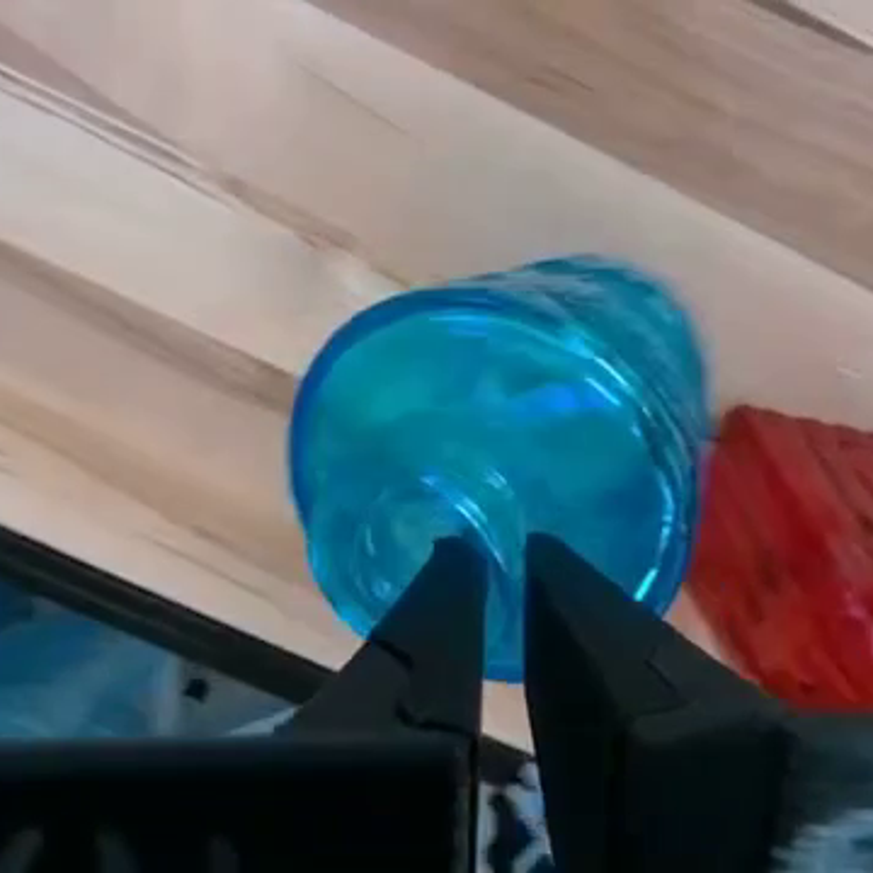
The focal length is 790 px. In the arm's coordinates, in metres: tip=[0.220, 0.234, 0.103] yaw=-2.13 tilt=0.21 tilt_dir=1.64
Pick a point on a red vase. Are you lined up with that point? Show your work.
Red vase: pixel (847, 571)
Where the gripper would land: (539, 314)
Offset right in the image ≈ 0.069 m
Offset up in the image ≈ -0.033 m
Image right, in the arm's axes = (cos(yaw), sin(yaw)) = (cos(-2.13), sin(-2.13)) = (-0.531, -0.848)
Image up, in the arm's axes = (-sin(yaw), cos(yaw)) = (0.848, -0.531)
Move = offset right × image right + offset up × image up = 0.069 × (-0.531, -0.848) + (-0.033) × (0.848, -0.531) = (-0.065, -0.041) m
Goal = tip + move = (0.220, 0.234) + (-0.065, -0.041) = (0.155, 0.193) m
Distance to move = √((-0.065)² + (-0.041)²) = 0.077 m
Lined up (within 0.02 m)? 0.077 ≥ 0.02, so no
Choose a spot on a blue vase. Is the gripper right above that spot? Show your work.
Blue vase: pixel (508, 474)
Where the gripper would land: (539, 314)
Offset right in the image ≈ 0.000 m
Offset up in the image ≈ 0.009 m (measured in the arm's xy plane; from this camera angle, the point appears below the landing spot)
Image right, in the arm's axes = (cos(yaw), sin(yaw)) = (cos(-2.13), sin(-2.13)) = (-0.531, -0.848)
Image up, in the arm's axes = (-sin(yaw), cos(yaw)) = (0.848, -0.531)
Move = offset right × image right + offset up × image up = 0.000 × (-0.531, -0.848) + 0.009 × (0.848, -0.531) = (0.008, -0.005) m
Goal = tip + move = (0.220, 0.234) + (0.008, -0.005) = (0.228, 0.229) m
Distance to move = √(0.008² + (-0.005)²) = 0.009 m
Lined up (within 0.02 m)? 0.009 < 0.02, so yes
